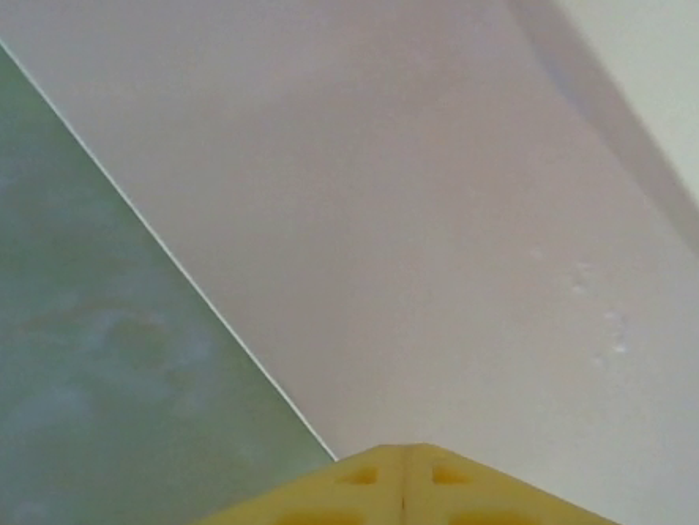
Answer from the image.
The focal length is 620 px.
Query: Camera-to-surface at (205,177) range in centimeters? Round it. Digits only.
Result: 12
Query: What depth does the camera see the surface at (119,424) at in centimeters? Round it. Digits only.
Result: 11
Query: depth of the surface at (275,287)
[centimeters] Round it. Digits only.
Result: 12
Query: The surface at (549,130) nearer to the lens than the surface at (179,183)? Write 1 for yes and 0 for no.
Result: 0
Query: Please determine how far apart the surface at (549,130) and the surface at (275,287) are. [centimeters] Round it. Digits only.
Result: 7
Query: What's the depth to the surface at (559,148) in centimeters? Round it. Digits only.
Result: 14
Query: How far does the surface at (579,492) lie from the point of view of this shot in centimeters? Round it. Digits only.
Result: 14
